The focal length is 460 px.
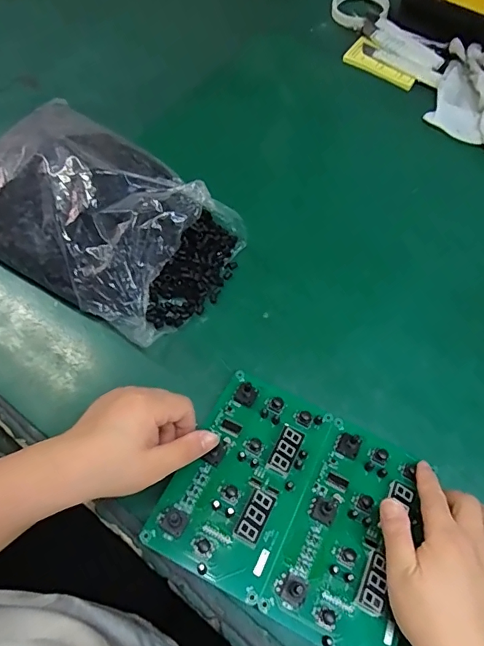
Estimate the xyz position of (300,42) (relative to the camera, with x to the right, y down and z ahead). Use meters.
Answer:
(0.092, -0.441, 0.713)

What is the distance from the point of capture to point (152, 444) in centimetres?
34.0

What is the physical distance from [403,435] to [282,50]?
0.60 meters

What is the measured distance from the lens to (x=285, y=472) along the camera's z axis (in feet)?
1.24

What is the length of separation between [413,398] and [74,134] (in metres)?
0.43

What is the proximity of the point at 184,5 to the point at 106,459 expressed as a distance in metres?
0.89

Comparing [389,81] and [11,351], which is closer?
[11,351]

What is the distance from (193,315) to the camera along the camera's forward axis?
471mm

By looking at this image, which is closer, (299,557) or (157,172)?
(299,557)

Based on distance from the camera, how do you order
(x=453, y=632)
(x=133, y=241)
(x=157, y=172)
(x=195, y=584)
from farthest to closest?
1. (x=157, y=172)
2. (x=133, y=241)
3. (x=195, y=584)
4. (x=453, y=632)

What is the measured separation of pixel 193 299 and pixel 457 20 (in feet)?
1.96

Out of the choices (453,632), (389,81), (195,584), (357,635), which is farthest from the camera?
(389,81)

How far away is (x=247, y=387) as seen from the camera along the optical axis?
1.349 feet

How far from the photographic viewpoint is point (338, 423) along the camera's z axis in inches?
16.22

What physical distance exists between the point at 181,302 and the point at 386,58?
48.5 cm

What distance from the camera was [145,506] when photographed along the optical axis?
0.39 meters

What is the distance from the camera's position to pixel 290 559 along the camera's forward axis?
1.139 ft

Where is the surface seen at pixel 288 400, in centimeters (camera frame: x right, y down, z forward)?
(4.4, 7.2, 42.0)

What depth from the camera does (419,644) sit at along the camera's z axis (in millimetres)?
291

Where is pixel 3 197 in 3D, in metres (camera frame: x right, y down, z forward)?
(-0.242, -0.127, 0.473)

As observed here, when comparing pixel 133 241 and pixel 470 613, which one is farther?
pixel 133 241

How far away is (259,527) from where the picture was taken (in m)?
0.35

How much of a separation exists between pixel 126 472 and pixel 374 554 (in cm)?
19.7
